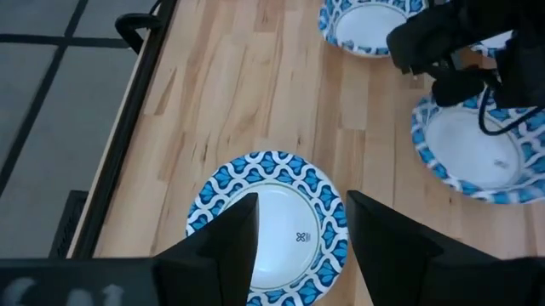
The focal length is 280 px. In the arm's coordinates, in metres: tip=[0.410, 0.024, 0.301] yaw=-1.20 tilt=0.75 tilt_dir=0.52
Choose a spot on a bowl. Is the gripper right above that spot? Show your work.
Bowl: pixel (303, 232)
Spot straight below the gripper: (311, 248)
Error right in the picture ≈ -0.009 m
Error up in the picture ≈ 0.018 m
Picture right, in the arm's axes = (cos(yaw), sin(yaw)) = (cos(-1.20), sin(-1.20)) = (0.362, -0.932)
Picture up, in the arm's axes = (-sin(yaw), cos(yaw)) = (0.932, 0.362)
Move = error right × picture right + error up × picture up = -0.009 × (0.362, -0.932) + 0.018 × (0.932, 0.362) = (0.014, 0.015) m
Target = tip + move = (0.410, 0.024) + (0.014, 0.015) = (0.424, 0.039) m
Length of the move = √(0.014² + 0.015²) = 0.021 m
Lined up (within 0.02 m)? 0.021 ≥ 0.02, so no
